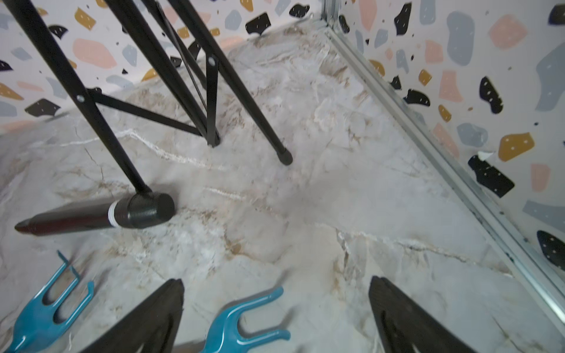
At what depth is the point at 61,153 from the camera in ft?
1.202

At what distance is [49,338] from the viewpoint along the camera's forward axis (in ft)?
0.764

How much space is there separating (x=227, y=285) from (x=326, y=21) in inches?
20.83

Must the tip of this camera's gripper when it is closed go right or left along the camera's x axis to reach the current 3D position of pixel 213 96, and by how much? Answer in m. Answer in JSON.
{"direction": "left", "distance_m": 0.069}

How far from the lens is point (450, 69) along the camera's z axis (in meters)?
0.272

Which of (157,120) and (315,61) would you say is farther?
(315,61)

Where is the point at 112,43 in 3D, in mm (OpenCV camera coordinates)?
(-322, -239, 383)

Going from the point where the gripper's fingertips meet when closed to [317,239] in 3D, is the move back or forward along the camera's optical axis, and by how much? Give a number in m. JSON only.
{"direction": "forward", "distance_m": 0.149}

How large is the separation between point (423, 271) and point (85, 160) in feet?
1.748

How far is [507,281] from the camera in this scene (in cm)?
20.2

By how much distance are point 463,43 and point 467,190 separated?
174 millimetres

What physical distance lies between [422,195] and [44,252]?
529mm

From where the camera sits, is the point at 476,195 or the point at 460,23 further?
the point at 476,195

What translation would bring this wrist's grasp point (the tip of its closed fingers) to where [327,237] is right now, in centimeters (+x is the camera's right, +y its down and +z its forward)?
(6.0, 2.1, 14.8)

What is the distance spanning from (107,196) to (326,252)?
1.117ft

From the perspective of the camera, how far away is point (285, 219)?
260mm

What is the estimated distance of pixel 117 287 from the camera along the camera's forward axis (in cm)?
25.3

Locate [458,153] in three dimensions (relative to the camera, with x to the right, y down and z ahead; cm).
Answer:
(27.4, -3.1, 30.0)

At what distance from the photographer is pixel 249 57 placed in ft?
1.323

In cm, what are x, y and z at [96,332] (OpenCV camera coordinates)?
(-21.6, 17.4, 23.5)

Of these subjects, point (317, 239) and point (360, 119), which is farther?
point (360, 119)

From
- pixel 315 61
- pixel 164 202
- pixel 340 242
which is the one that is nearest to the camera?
pixel 340 242

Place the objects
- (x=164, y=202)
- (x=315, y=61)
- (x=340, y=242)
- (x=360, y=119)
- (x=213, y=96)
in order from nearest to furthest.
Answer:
(x=213, y=96) → (x=340, y=242) → (x=164, y=202) → (x=360, y=119) → (x=315, y=61)

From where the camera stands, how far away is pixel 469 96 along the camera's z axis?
26.2 cm

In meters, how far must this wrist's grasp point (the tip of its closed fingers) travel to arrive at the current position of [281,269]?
0.151

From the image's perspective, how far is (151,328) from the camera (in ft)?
0.239
